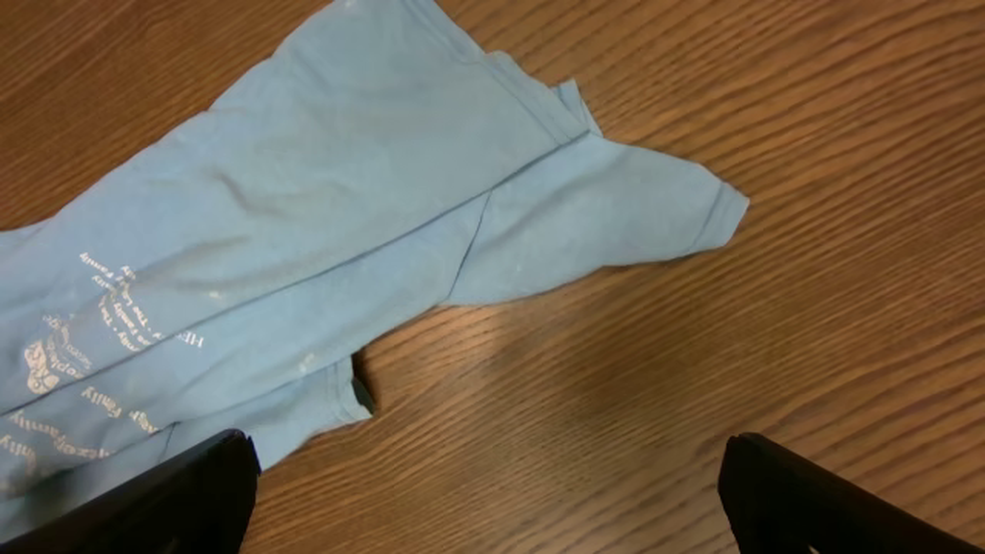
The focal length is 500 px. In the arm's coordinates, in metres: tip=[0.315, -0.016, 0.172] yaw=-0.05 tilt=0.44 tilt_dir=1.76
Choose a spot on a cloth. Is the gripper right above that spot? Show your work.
Cloth: at (601, 205)
Going straight down, the gripper lands at: (525, 337)
Offset right in the image ≈ 0.040 m
Offset up in the image ≈ 0.073 m
Image right, in the arm's axes = (cos(yaw), sin(yaw)) = (cos(-0.05), sin(-0.05)) = (0.999, -0.050)
Image up, in the arm's axes = (-sin(yaw), cos(yaw)) = (0.050, 0.999)
Move = offset right × image right + offset up × image up = 0.040 × (0.999, -0.050) + 0.073 × (0.050, 0.999) = (0.044, 0.071) m
New position = tip + move = (0.315, -0.016) + (0.044, 0.071) = (0.359, 0.055) m
Length of the move = √(0.044² + 0.071²) = 0.084 m
Lined up (within 0.02 m)? 0.084 ≥ 0.02, so no
